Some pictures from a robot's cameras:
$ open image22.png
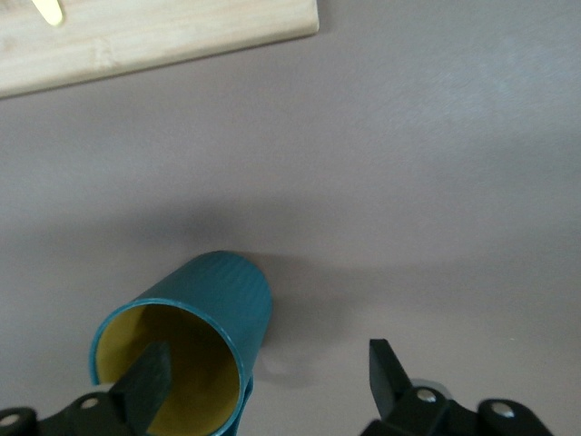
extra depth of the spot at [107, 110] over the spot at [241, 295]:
0.035 m
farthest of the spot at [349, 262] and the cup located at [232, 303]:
The spot at [349, 262]
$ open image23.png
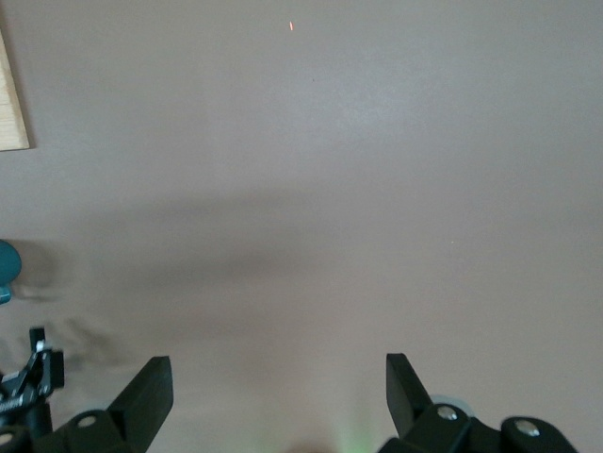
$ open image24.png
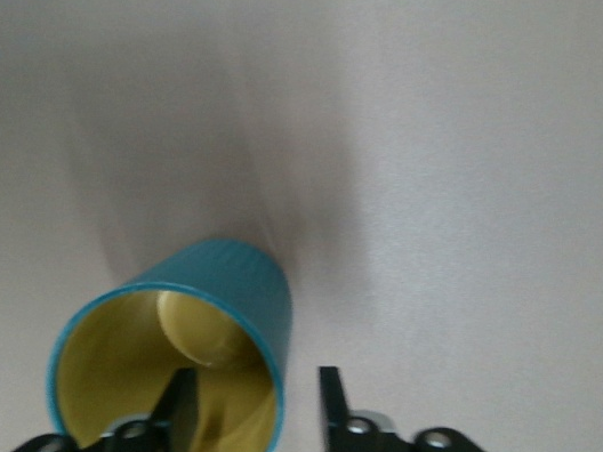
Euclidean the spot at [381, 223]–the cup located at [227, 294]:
0.106 m
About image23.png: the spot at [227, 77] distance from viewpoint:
0.531 m
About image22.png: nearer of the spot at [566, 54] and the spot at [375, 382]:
The spot at [375, 382]
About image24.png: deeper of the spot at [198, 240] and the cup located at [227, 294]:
The spot at [198, 240]
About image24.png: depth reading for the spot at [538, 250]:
0.224 m
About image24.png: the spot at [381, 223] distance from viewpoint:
0.225 m
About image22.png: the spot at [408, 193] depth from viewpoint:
0.230 m
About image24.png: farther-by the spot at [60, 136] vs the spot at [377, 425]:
0.108 m
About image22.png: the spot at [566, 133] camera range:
0.214 m
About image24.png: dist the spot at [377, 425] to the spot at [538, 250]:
0.150 m
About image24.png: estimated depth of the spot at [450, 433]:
0.109 m
